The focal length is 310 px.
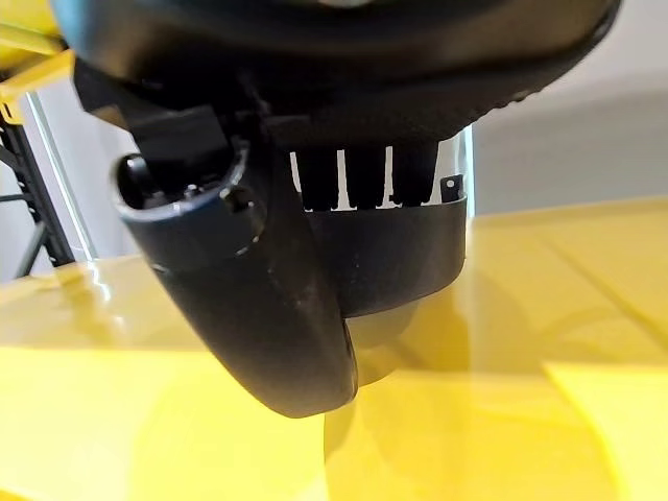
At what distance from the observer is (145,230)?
0.182ft

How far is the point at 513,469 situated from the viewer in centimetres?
9.9

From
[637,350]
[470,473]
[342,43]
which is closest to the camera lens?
[342,43]

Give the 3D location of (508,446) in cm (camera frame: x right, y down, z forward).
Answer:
(5.9, 6.2, 10.6)

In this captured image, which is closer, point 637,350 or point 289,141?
point 289,141

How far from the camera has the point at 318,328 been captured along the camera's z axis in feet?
0.241

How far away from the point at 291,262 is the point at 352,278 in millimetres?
38

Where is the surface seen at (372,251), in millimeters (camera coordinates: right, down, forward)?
(12, -3, 101)

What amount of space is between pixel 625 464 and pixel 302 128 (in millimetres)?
132

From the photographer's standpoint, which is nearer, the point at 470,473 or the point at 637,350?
the point at 470,473

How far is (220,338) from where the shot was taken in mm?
67

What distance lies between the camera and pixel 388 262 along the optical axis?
102 millimetres

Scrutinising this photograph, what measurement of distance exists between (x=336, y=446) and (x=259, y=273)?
0.285ft

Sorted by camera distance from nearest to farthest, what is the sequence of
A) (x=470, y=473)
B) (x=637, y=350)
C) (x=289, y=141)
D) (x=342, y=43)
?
(x=342, y=43) → (x=289, y=141) → (x=470, y=473) → (x=637, y=350)

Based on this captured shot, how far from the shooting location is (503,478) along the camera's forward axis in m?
0.097

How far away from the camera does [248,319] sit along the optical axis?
0.065 metres

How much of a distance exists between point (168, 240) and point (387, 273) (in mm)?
66

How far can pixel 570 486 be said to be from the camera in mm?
91

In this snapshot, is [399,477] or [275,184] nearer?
[275,184]

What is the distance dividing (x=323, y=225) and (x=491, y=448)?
3.69 inches

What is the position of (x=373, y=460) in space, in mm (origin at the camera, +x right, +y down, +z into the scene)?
(14, 70, 110)

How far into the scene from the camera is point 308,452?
11.6cm

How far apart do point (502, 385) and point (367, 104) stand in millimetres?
125
